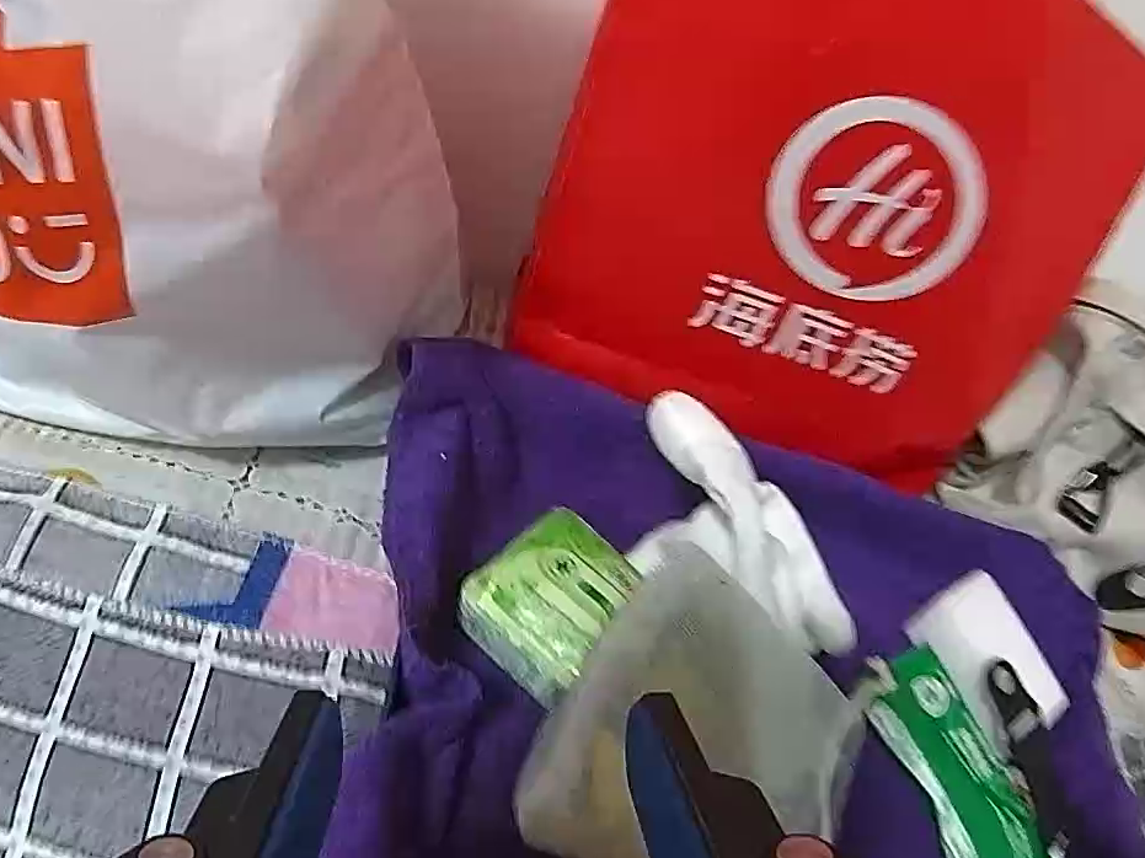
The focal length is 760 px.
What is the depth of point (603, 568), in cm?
25.2
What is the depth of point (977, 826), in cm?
24.1
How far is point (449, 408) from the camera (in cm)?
27.6
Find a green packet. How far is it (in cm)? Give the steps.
Pixel: (546, 595)
Opposite edges: (493, 658), (605, 540)
Size in pixels = √((605 - 493)² + (658 - 540)²) = 163 px
Actual size ≈ 5.6 cm
Distance = focal length × actual size / size in pixels = 760 × 5.6 / 163 = 26.1 cm
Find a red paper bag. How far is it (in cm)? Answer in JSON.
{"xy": [854, 150], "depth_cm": 21.6}
